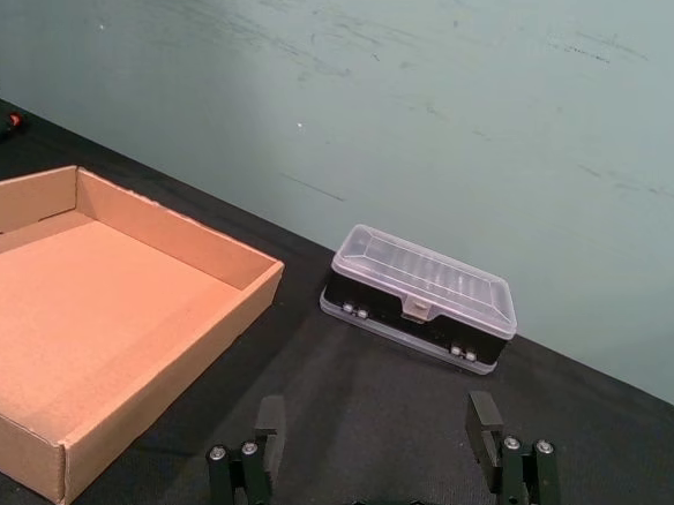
Input: Who is nearer to the camera, pixel (x=133, y=213) or pixel (x=518, y=37)?
A. pixel (x=133, y=213) B. pixel (x=518, y=37)
Output: A
Input: I'd like the distance from the camera to pixel (x=549, y=375).
A. 41 cm B. 85 cm C. 380 cm D. 180 cm
Output: A
Input: Depth estimate for pixel (x=513, y=136), please.
A. 35 cm B. 19 cm C. 11 cm D. 62 cm
Output: D
Input: Along the viewing direction, how far away is pixel (x=479, y=160)?
A. 140 cm B. 65 cm
Output: B
Input: At what distance from the camera does pixel (x=386, y=202) appear?
A. 47 cm B. 73 cm
Output: B
Input: So is pixel (x=464, y=103) further from the camera than 30 cm, would you say?
A. Yes B. No
Output: A
Input: Estimate, in the real 3D scene, the distance from pixel (x=518, y=37) to pixel (x=386, y=202).
A. 29 cm B. 55 cm C. 15 cm
Output: A
